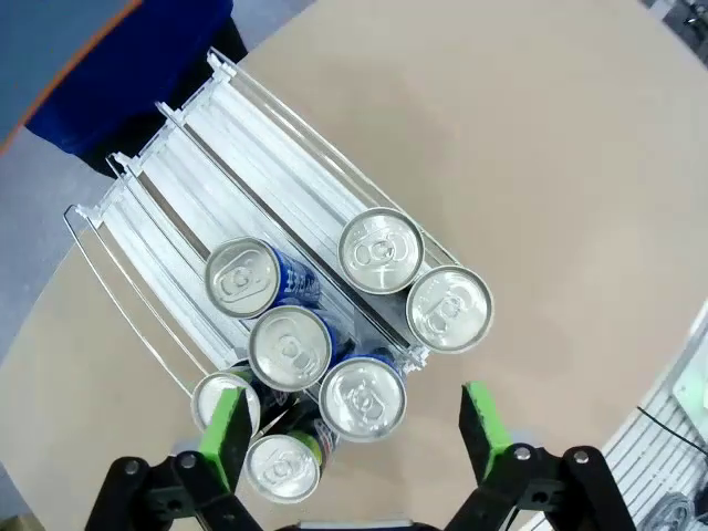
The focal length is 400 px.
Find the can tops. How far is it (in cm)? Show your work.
Location: (290, 346)
Endpoints: (290, 306), (290, 392)
Size in pixels = 392 - 306 = 86 px
Real size ≈ 5.1 cm
Distance from the camera = focal length · real size / size in pixels = 400 · 5.1 / 86 = 23.7 cm
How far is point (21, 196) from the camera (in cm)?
143.9
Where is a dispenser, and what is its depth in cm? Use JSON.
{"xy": [211, 145], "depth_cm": 39.6}
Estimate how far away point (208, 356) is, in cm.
37.7
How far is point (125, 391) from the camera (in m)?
0.39
